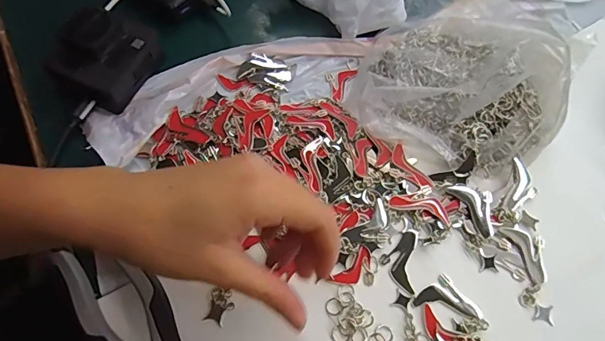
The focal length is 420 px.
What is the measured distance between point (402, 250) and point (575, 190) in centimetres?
15.8

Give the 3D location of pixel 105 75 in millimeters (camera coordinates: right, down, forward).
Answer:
(-164, -79, 344)

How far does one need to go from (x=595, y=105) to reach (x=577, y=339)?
0.212 m

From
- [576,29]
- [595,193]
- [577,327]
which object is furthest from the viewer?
[576,29]

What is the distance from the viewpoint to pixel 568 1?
44.0 centimetres

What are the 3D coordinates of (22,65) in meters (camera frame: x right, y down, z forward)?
(-0.262, -0.098, 0.386)

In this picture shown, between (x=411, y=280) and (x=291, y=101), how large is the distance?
0.183 meters

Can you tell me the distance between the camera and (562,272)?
31.4 cm

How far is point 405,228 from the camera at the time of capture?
32.5 cm

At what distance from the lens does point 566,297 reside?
30.6cm

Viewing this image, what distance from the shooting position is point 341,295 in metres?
0.301

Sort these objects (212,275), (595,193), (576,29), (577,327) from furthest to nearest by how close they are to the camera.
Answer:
1. (576,29)
2. (595,193)
3. (577,327)
4. (212,275)

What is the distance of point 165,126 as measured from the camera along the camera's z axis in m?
0.357

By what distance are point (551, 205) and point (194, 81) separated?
1.039 feet

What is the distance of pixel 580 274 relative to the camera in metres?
0.315

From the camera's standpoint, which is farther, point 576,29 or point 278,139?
point 576,29

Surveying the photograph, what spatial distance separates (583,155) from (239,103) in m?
0.301

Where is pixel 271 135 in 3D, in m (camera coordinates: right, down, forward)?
(-0.027, -0.030, 0.355)

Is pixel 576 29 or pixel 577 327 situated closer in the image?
pixel 577 327

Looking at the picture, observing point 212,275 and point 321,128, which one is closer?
point 212,275

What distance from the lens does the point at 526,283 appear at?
0.310m

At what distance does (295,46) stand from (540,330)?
30.9 centimetres

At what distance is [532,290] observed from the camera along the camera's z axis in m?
0.307
